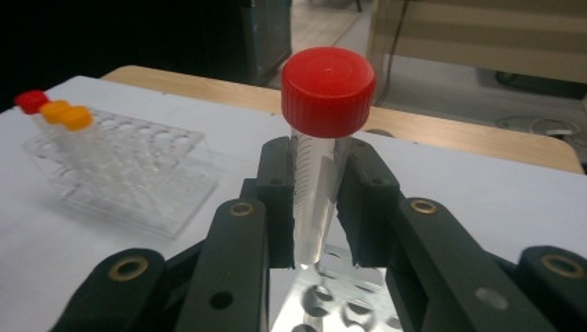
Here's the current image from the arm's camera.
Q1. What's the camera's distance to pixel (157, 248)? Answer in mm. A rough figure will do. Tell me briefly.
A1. It's roughly 281 millimeters from the lens.

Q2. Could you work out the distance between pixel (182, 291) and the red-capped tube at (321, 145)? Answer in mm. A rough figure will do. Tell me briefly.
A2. 45 millimeters

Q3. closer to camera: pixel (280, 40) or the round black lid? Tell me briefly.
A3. I can't spot any round black lid.

